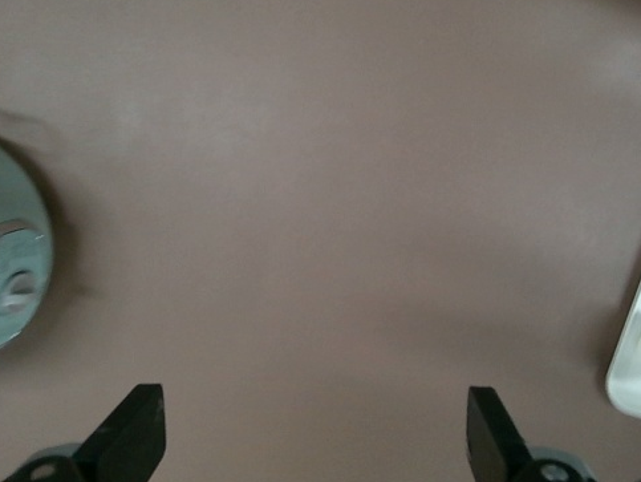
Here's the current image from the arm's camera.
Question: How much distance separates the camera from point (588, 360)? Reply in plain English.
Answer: 21.2 inches or so.

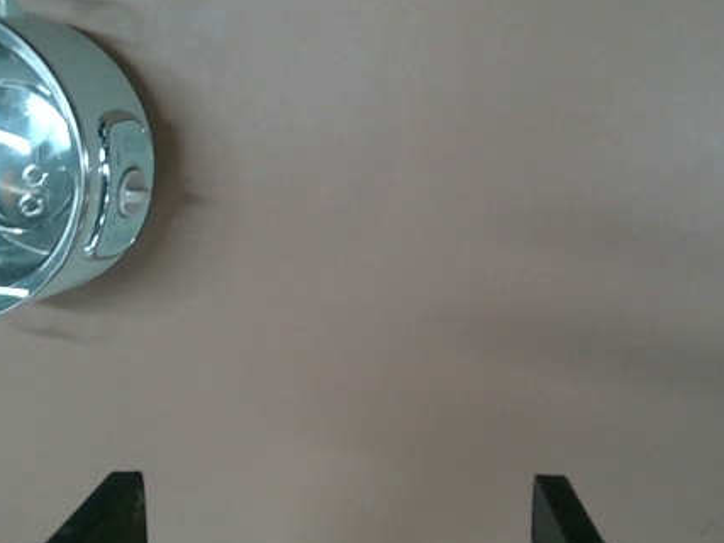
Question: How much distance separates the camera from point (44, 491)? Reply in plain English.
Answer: 27.8 inches or so.

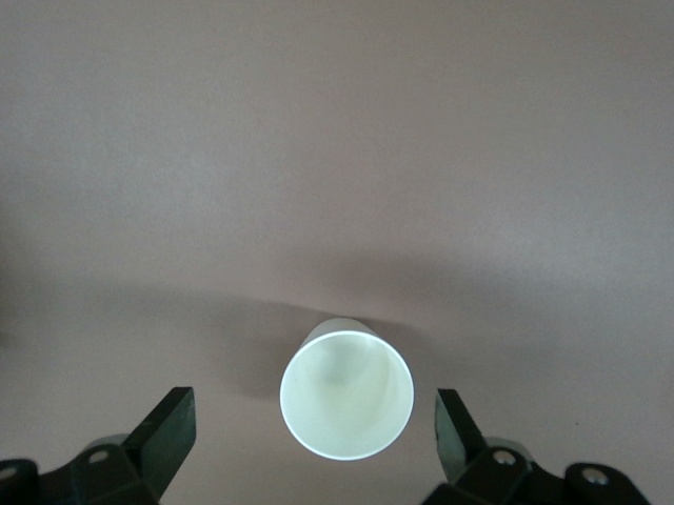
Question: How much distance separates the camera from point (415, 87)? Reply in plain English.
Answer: 12.0 inches or so.

